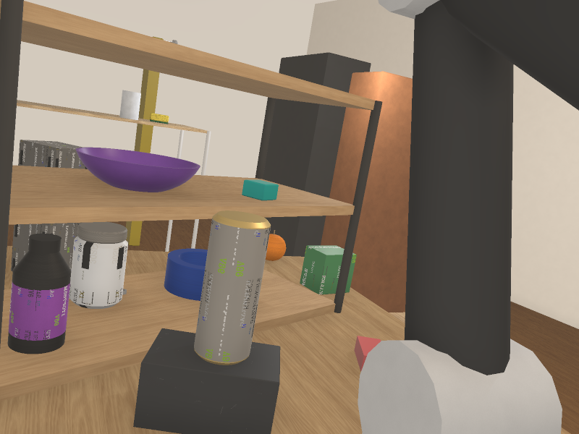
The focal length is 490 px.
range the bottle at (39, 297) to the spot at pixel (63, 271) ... 3 cm
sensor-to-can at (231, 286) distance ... 43 cm
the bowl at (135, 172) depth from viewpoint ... 55 cm
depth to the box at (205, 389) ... 43 cm
